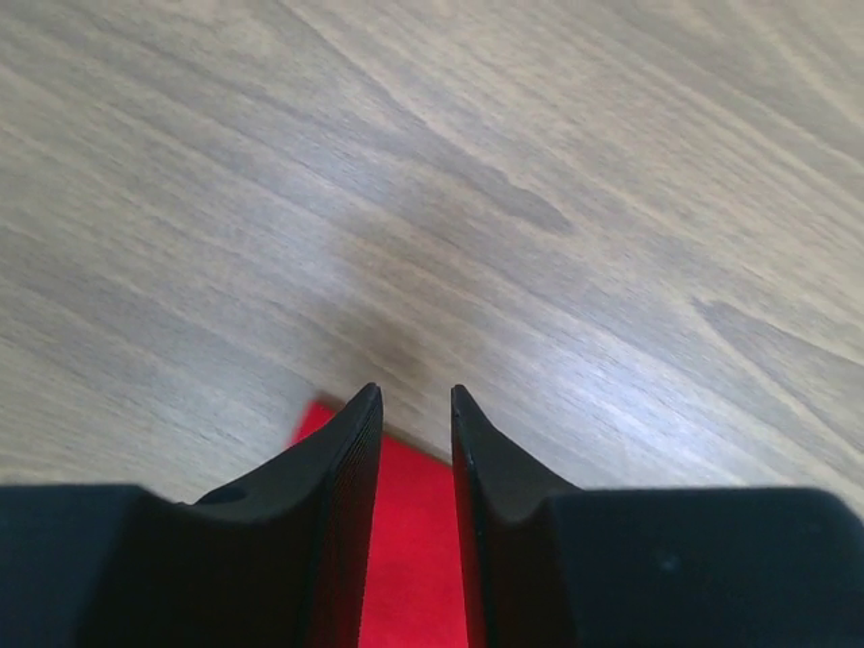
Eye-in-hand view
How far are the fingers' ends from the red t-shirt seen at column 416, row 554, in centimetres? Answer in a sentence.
From the fingertips, the distance to the red t-shirt seen at column 416, row 554 comes to 7 centimetres.
